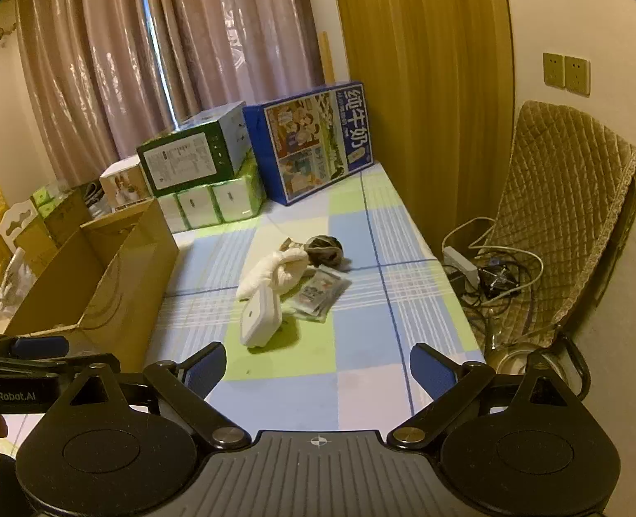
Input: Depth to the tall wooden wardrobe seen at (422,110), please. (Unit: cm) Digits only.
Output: 73.8
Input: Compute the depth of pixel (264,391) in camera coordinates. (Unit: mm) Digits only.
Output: 318
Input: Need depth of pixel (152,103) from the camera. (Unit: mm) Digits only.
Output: 1351
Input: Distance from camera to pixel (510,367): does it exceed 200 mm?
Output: yes
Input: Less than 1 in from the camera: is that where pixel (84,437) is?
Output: no
